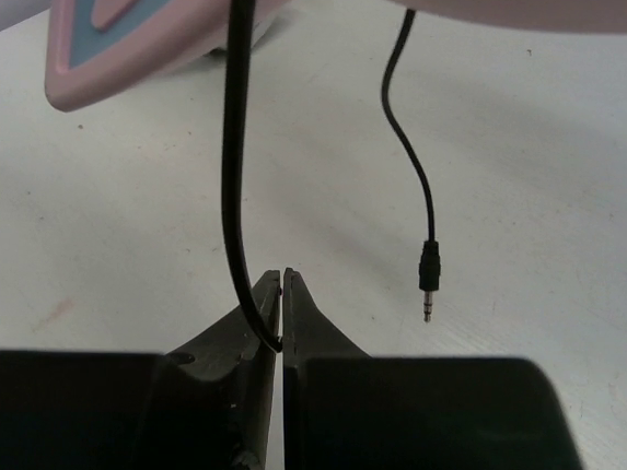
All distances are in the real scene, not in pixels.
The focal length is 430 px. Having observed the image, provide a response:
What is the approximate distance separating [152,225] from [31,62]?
0.975 feet

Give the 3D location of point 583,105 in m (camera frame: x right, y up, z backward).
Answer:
(0.214, 0.103, -0.343)

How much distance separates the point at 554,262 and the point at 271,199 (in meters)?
0.186

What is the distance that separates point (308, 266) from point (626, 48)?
35.1cm

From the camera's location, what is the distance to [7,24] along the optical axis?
0.518 meters

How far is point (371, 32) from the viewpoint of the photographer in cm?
42.8

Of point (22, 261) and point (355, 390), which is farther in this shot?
point (22, 261)

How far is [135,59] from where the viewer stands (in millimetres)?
61

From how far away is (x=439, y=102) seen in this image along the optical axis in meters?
0.358

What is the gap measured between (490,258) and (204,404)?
25.3 centimetres

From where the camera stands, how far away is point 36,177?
339mm

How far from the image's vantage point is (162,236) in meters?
0.294

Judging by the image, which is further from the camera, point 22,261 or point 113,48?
point 22,261

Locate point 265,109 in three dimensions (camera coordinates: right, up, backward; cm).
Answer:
(-4.2, 10.8, -36.9)

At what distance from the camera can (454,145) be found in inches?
12.86

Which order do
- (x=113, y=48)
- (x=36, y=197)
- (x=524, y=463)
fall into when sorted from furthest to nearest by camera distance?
(x=36, y=197), (x=113, y=48), (x=524, y=463)

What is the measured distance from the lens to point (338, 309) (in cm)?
25.3

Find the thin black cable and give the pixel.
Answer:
(235, 163)
